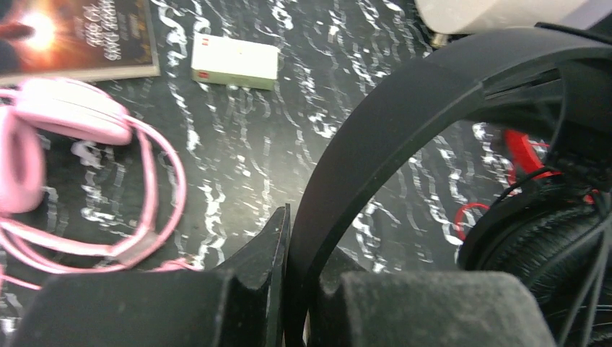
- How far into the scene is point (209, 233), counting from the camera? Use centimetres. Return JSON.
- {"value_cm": 39}
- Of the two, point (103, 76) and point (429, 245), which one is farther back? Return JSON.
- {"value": "point (429, 245)"}
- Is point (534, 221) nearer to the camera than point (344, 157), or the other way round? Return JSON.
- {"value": "point (344, 157)"}
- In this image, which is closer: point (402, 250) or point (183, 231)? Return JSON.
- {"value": "point (183, 231)"}
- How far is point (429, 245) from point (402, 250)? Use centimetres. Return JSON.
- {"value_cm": 5}
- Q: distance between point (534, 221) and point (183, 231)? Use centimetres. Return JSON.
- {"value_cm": 36}
